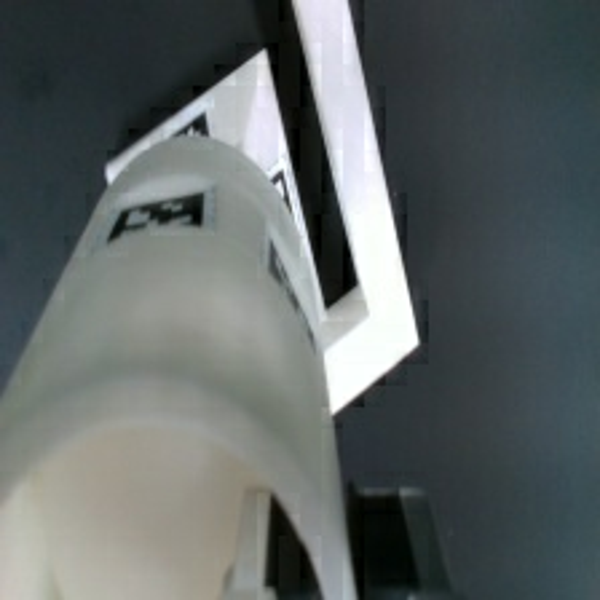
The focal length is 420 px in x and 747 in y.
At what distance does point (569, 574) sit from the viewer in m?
0.284

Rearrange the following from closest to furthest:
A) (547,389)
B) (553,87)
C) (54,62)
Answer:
(54,62) < (553,87) < (547,389)

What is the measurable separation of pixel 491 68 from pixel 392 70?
0.054m

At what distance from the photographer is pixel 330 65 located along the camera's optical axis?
0.625ft

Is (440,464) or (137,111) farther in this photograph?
(440,464)

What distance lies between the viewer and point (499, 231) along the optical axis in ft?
0.794

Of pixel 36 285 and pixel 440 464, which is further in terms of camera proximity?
pixel 440 464

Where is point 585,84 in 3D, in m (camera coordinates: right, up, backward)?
(0.154, 0.065, -0.232)

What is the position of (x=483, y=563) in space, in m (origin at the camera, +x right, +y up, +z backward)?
(0.117, -0.099, -0.277)

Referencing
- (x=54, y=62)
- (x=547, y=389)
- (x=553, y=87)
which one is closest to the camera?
(x=54, y=62)

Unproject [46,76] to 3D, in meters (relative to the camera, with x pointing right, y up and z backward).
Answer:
(-0.126, 0.061, -0.208)

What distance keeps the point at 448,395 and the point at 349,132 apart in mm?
117

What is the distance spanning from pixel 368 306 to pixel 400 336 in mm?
20

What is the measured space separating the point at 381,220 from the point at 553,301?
0.121 metres

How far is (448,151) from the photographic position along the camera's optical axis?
0.762 ft

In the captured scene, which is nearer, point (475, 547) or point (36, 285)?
point (36, 285)

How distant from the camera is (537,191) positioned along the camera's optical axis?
9.45 inches

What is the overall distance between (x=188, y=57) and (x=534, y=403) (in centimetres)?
23.0

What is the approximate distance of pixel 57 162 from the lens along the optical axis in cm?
21.5

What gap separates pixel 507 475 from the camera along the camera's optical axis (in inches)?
10.55

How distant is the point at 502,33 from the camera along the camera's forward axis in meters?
0.224

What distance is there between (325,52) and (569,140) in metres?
0.147

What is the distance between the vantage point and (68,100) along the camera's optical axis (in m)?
0.211
